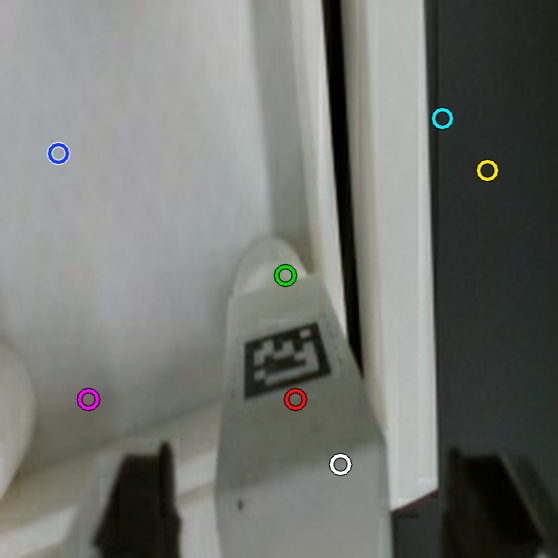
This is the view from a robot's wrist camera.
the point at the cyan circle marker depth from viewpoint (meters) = 0.171
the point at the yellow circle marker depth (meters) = 0.177
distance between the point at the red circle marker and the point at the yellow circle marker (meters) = 0.131
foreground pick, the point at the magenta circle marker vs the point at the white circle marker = point at the white circle marker
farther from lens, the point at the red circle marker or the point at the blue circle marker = point at the blue circle marker
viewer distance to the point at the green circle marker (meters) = 0.149
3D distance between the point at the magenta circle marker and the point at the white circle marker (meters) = 0.125
